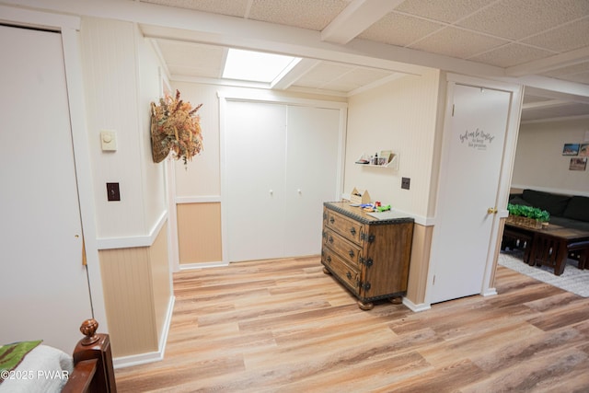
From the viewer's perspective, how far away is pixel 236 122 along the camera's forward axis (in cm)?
322

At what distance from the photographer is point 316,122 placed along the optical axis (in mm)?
3518

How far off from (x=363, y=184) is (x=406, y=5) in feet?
6.72

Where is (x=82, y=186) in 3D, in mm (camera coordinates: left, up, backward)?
(1239, 59, -1528)

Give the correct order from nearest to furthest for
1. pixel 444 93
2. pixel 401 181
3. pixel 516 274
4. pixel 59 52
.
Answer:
pixel 59 52, pixel 444 93, pixel 401 181, pixel 516 274

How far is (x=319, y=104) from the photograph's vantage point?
11.4ft

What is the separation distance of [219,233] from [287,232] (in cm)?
92

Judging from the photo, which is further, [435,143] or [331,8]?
[435,143]

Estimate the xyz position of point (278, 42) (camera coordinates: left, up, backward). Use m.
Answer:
(0.11, 1.05, -1.79)

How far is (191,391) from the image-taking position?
1620 mm

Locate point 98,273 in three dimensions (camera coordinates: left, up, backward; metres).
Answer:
(1.22, -0.48, -1.63)

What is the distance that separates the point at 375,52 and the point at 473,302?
2.62 meters

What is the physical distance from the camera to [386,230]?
243 centimetres

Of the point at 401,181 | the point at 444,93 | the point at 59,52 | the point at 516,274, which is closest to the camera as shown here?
the point at 59,52

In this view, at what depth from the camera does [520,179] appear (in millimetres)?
5605

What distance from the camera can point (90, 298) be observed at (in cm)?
164

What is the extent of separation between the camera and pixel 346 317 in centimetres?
241

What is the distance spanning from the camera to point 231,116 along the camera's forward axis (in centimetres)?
319

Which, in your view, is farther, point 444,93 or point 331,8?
point 444,93

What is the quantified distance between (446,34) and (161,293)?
285 cm

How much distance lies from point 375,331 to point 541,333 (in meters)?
1.44

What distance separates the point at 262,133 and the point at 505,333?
3161mm

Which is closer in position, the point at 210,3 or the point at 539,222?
the point at 210,3
